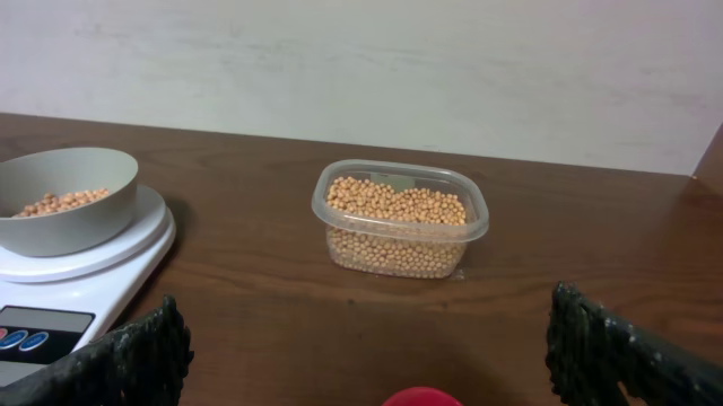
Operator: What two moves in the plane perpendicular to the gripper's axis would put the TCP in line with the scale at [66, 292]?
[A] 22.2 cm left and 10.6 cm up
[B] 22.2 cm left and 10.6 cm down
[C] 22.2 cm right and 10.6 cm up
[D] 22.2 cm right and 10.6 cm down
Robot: B
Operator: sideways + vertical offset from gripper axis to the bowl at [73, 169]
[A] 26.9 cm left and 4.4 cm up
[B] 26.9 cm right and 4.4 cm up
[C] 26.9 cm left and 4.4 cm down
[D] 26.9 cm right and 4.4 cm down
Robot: C
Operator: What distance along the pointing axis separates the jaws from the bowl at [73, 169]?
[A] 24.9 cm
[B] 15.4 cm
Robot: A
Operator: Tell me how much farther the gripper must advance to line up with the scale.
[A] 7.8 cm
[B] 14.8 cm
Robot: B
